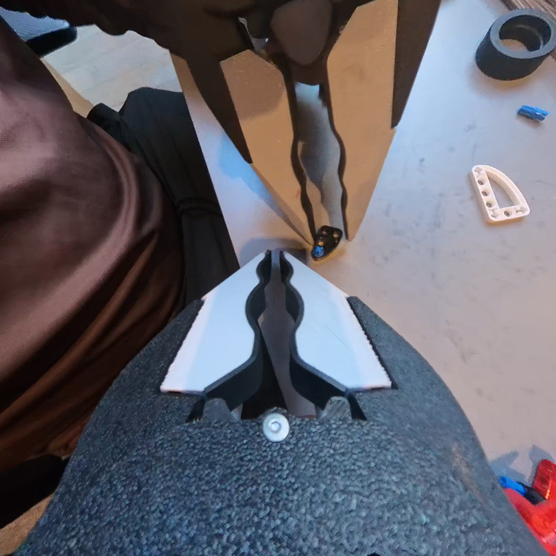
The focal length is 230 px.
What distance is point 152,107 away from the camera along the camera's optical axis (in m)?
0.32

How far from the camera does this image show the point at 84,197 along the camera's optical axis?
0.17 m

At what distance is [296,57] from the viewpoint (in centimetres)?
11.4

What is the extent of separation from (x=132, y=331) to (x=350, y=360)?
20.1 cm

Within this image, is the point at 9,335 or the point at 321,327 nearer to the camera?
the point at 321,327

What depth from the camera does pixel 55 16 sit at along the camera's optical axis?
8.24 inches

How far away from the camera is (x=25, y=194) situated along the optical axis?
0.14m

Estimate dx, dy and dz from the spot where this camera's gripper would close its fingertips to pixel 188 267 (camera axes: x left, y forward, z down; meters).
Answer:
(0.101, 0.111, 0.002)

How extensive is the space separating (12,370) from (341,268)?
0.20 metres

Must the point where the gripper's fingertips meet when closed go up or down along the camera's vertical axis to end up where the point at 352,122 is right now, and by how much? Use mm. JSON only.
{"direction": "up", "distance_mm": 54}

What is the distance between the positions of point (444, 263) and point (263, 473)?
158 mm

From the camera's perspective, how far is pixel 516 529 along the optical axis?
4.1cm

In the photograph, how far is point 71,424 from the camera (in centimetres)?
20.8

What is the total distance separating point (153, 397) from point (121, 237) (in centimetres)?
16.8

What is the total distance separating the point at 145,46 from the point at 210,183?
1477 mm

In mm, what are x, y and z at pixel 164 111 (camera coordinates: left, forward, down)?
(156, 319, -228)

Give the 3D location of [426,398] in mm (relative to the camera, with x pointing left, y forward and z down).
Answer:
(-39, 61, 32)

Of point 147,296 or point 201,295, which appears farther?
point 201,295

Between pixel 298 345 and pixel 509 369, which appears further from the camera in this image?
pixel 509 369

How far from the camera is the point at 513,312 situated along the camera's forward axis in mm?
139

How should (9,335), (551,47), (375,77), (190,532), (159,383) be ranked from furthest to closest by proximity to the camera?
1. (551,47)
2. (9,335)
3. (375,77)
4. (159,383)
5. (190,532)

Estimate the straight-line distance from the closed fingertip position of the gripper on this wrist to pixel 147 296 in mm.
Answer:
133

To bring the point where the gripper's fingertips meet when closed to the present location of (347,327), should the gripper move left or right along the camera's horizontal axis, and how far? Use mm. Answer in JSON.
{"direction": "right", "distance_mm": 25}

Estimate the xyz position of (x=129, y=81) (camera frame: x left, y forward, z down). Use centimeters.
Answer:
(72.1, 113.0, -95.1)

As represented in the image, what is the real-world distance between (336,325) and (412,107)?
18.5 centimetres

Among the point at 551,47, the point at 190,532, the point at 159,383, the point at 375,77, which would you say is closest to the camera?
the point at 190,532

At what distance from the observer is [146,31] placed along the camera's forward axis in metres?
0.20
